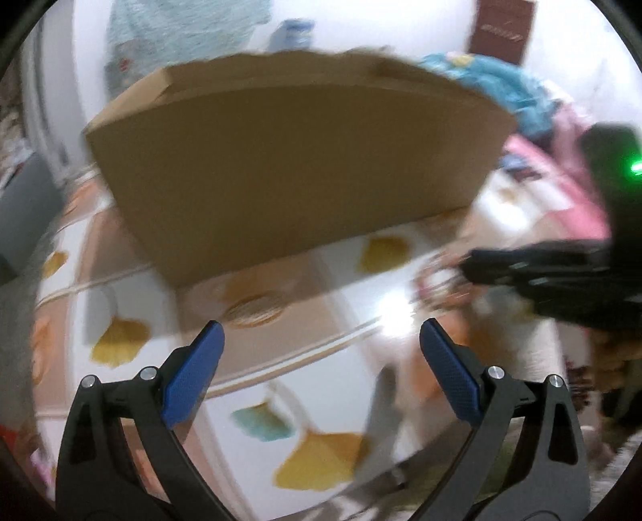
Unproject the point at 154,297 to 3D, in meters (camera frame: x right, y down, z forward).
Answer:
(-0.113, 0.028, 0.136)

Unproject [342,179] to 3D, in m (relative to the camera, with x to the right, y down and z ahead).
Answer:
(0.011, -0.042, 0.132)

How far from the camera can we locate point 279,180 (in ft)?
0.379

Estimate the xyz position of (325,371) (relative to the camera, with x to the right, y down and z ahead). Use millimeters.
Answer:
(2, 63, 123)

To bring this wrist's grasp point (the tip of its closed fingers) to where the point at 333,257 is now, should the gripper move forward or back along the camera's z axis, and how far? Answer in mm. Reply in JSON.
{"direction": "forward", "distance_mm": 42}

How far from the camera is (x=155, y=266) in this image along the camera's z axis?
12.1 centimetres

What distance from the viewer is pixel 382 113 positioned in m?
0.104

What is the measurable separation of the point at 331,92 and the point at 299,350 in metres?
0.129

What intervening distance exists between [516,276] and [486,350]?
0.186ft

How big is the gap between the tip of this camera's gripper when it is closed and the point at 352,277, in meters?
0.044

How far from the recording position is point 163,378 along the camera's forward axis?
6.3 cm

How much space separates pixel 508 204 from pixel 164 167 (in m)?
0.326

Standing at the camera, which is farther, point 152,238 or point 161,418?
point 152,238

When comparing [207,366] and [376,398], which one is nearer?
[207,366]

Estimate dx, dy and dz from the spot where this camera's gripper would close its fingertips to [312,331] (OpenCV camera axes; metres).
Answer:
(-0.006, 0.009, 0.007)

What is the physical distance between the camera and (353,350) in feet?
0.435

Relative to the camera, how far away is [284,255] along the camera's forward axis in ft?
0.547

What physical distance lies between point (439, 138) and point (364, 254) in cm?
9.8

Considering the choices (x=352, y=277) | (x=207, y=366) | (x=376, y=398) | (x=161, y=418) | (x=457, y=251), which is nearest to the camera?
(x=161, y=418)

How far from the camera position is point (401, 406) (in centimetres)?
11.2

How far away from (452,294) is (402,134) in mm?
116

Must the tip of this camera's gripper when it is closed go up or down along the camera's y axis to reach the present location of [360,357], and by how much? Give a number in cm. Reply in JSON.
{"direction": "down", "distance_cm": 2.3}

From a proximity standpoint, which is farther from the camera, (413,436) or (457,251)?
(457,251)

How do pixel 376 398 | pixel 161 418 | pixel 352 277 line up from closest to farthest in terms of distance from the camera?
pixel 161 418
pixel 376 398
pixel 352 277

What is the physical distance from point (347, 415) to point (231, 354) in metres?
0.071

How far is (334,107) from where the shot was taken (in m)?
0.093

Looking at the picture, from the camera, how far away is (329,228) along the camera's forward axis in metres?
0.165
